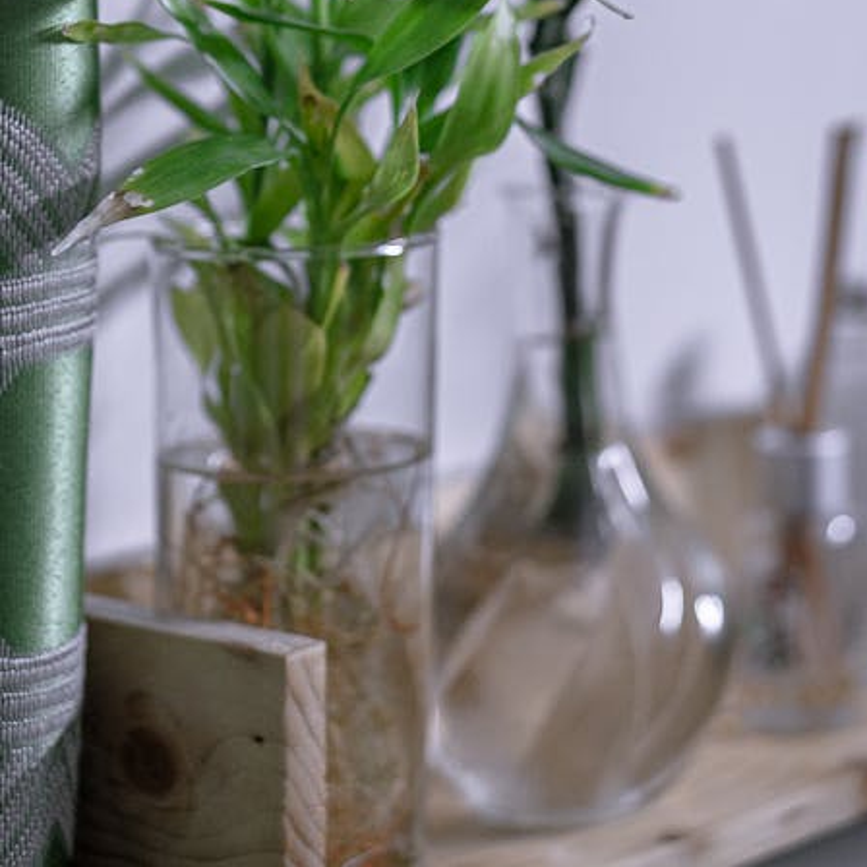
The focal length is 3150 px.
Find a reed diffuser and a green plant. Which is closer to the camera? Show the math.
Reed diffuser: at (798, 492), depth: about 115.5 cm
Green plant: at (302, 31), depth: about 92.1 cm
Comparison: 92.1 < 115.5
Answer: green plant
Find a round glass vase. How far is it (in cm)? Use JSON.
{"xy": [569, 568], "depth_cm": 103.0}
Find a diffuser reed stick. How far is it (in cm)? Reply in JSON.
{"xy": [829, 273], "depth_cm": 115.3}
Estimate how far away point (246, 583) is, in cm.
91.7
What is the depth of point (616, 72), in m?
1.15
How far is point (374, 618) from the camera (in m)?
0.92
